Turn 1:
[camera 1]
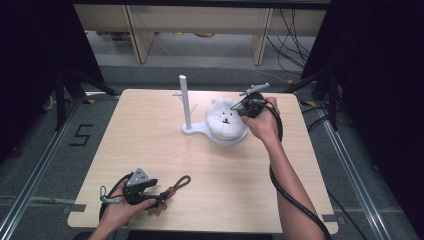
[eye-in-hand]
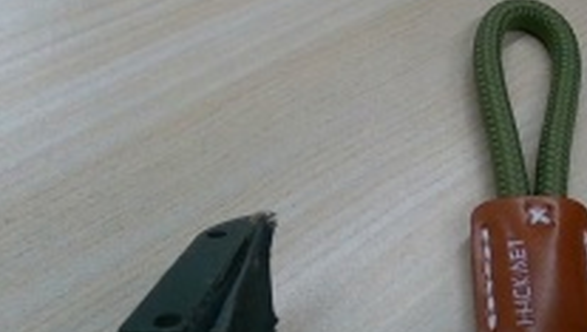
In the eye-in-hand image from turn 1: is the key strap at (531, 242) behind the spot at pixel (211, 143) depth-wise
no
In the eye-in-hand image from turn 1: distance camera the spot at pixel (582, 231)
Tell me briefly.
Roughly 11.1 centimeters from the viewpoint.
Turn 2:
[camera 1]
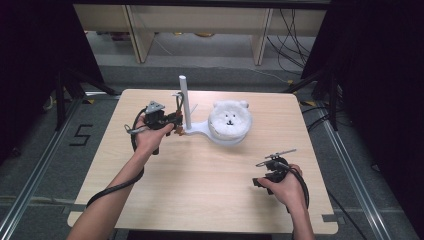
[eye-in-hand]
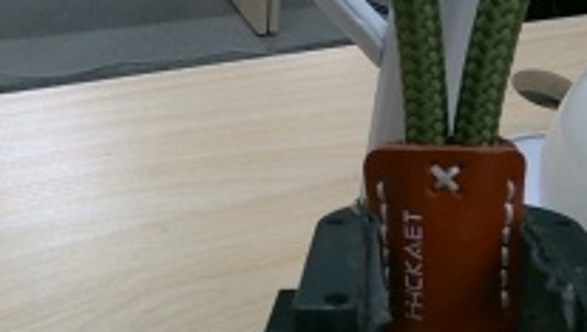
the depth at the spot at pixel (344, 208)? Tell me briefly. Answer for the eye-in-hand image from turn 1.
About 13.0 centimeters from the camera.
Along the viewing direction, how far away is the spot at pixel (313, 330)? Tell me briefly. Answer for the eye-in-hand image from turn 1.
Depth: 11.4 centimeters.
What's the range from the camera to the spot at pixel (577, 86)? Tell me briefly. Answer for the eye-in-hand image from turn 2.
Approximately 21.1 centimeters.
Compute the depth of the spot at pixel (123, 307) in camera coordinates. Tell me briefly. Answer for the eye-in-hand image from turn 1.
Its depth is about 11.8 centimeters.
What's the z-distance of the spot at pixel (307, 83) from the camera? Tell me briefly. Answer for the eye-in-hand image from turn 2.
It's roughly 37.2 centimeters from the lens.
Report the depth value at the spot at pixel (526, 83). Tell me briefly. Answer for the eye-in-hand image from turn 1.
15.0 centimeters from the camera.
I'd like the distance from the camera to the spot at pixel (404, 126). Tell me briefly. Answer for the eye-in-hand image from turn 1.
Around 14.2 centimeters.
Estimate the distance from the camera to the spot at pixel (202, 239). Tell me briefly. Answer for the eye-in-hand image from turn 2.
27.0 centimeters, roughly.
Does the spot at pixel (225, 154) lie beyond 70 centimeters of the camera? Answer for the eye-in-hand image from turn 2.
no
